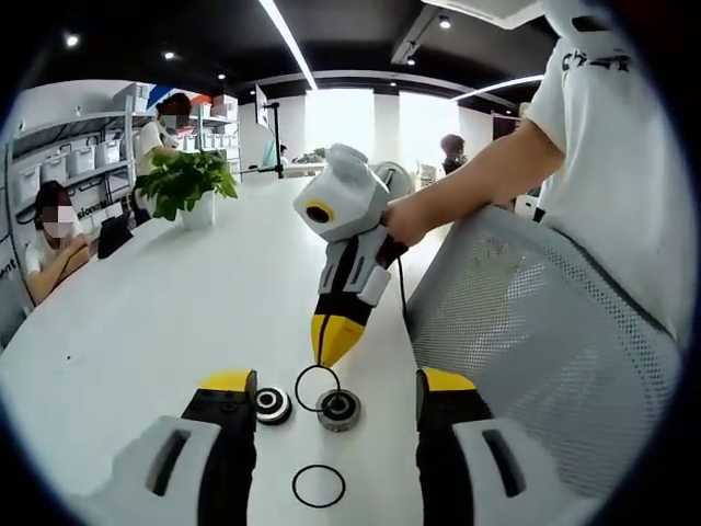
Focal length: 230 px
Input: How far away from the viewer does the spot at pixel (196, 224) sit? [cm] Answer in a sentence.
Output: The camera is 68.7 cm from the spot at pixel (196, 224).
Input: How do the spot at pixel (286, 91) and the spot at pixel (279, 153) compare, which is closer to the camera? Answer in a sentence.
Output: The nearer one is the spot at pixel (279, 153).
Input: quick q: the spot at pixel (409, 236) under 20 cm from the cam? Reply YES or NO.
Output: NO
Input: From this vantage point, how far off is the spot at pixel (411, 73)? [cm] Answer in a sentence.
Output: That's 348.3 cm.
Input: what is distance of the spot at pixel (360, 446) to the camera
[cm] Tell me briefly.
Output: About 16.1 cm.
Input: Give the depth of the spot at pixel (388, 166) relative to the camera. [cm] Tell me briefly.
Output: Approximately 84.0 cm.
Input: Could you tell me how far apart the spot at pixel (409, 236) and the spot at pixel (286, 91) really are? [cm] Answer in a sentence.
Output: I get 614.6 cm.
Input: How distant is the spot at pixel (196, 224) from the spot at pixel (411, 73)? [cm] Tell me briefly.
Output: approx 518.3 cm
